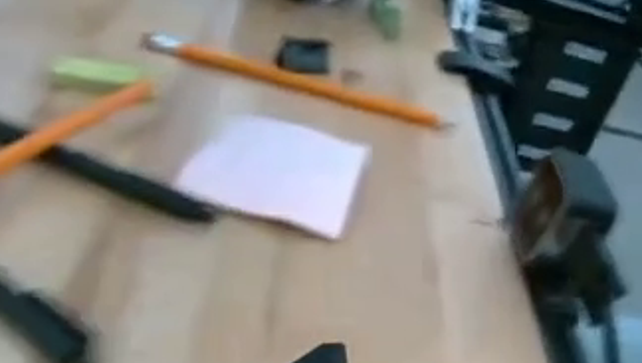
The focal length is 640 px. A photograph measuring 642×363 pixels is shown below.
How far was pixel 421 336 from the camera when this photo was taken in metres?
0.250

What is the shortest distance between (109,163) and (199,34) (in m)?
0.165

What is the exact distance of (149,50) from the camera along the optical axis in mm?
402

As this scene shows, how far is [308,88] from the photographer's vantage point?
401 millimetres

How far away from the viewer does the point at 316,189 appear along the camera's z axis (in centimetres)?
30.9

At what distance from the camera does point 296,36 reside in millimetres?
466

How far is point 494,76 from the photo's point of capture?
0.485m

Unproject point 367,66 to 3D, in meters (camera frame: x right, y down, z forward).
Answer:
(0.034, -0.079, 0.455)

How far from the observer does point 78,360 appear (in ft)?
0.682

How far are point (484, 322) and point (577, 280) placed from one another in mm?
46

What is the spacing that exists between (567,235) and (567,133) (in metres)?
0.497

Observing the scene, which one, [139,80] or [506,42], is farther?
[506,42]

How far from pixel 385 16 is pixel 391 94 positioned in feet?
0.387

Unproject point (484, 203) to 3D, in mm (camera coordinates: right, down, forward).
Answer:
(89, 11, 342)

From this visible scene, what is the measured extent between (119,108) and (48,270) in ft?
0.330

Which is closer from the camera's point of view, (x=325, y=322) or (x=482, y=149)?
(x=325, y=322)

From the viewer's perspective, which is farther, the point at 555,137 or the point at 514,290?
the point at 555,137

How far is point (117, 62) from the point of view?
1.246ft

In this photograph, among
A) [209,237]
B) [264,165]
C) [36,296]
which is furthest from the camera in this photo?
[264,165]

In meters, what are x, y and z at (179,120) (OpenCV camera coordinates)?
(-0.069, -0.030, 0.346)

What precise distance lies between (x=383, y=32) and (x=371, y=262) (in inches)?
10.96

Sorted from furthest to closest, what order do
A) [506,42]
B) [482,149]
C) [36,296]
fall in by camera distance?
[506,42] > [482,149] > [36,296]

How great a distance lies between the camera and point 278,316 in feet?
0.808
